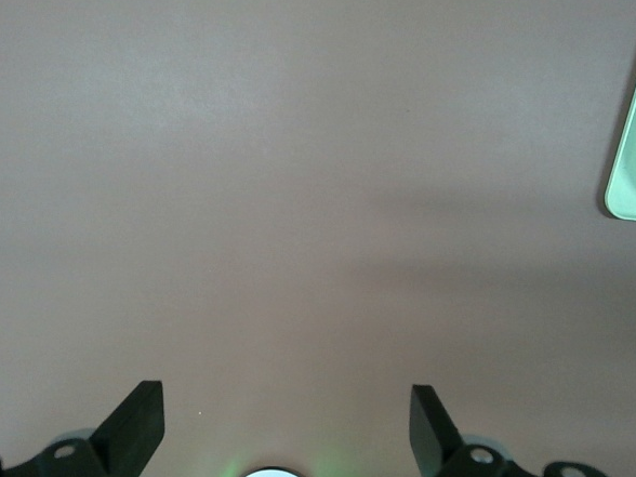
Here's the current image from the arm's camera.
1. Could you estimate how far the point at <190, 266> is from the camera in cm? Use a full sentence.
The range from the camera to the point at <190, 266> is 62 centimetres.
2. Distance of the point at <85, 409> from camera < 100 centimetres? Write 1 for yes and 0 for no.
1
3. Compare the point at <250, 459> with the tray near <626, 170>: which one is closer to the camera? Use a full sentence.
Of the point at <250, 459> and the tray near <626, 170>, the shallower in depth is the tray near <626, 170>.
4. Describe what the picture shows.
A mostly bare greyish surface is seen from above, with two black gripper fingers at the bottom, part of a pale green tray-like object at the right edge, and a bright rounded shape at the bottom edge.
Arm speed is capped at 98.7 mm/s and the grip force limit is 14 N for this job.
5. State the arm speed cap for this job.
The arm speed is capped at 98.7 mm/s.
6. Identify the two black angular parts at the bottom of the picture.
The gripper's fingers
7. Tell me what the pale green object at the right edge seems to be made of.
It seems to be made of plastic.
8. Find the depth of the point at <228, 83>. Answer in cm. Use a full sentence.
The estimated depth of the point at <228, 83> from the camera is 56 centimetres.
